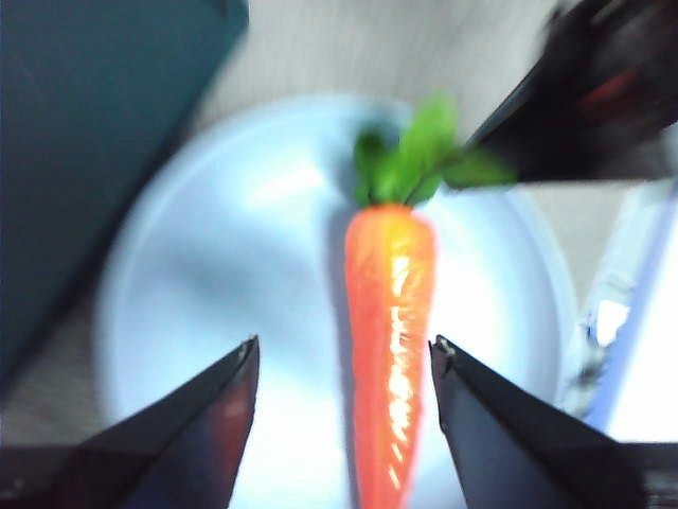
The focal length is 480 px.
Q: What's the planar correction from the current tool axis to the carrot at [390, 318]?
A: 1.9cm right; 2.9cm down
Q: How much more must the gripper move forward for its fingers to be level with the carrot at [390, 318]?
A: 7.5cm
